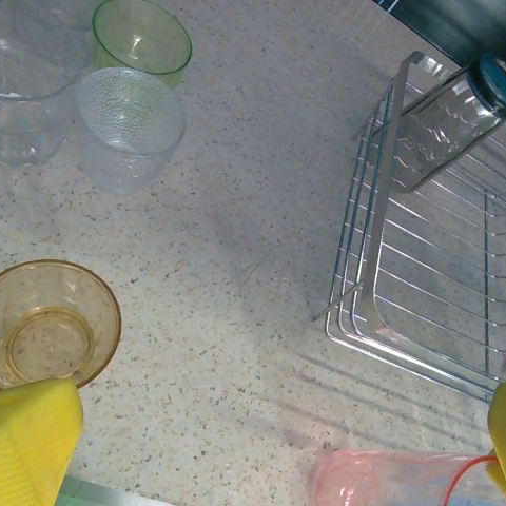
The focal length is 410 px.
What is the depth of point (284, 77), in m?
0.478
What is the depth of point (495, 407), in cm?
9.1
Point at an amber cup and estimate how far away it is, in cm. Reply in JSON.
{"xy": [40, 324], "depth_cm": 27.8}
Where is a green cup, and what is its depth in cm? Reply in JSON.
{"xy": [141, 40], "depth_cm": 34.9}
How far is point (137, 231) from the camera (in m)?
0.335
